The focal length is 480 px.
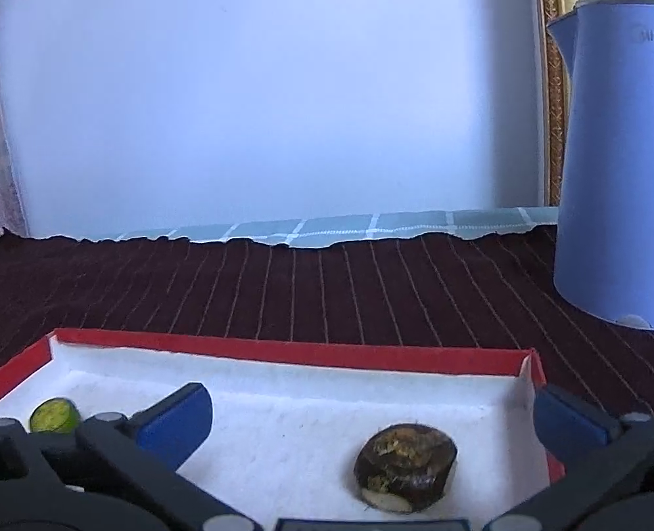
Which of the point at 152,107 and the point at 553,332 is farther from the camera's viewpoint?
the point at 152,107

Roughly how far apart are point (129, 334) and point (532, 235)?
37.5 centimetres

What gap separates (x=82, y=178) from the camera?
1.009 m

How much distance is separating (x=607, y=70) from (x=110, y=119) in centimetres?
94.3

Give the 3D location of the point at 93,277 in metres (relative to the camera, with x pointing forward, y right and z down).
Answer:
(0.505, -0.263, 0.014)

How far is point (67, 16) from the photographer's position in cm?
87.3

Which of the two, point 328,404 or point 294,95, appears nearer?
point 328,404

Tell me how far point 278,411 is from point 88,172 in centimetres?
94.3

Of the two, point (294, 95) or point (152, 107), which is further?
point (152, 107)

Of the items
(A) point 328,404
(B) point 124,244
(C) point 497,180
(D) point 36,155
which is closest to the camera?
(A) point 328,404

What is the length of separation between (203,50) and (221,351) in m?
0.725

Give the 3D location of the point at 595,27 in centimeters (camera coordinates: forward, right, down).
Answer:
(26.4, 17.7, -16.2)

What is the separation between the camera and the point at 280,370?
0.269m

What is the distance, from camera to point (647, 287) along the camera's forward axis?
0.281m

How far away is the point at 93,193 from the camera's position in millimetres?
1015

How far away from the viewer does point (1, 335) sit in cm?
39.4

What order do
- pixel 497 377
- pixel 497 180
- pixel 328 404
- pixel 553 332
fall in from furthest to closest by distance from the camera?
pixel 497 180 > pixel 553 332 > pixel 328 404 > pixel 497 377

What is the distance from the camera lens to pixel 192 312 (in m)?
0.400

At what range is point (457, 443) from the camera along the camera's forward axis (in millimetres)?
221

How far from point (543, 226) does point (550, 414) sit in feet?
1.294

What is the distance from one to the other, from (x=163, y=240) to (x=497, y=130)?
1.729ft

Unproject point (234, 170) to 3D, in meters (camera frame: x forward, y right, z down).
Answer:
(0.895, -0.175, -0.177)

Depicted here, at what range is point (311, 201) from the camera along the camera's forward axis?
0.875 meters
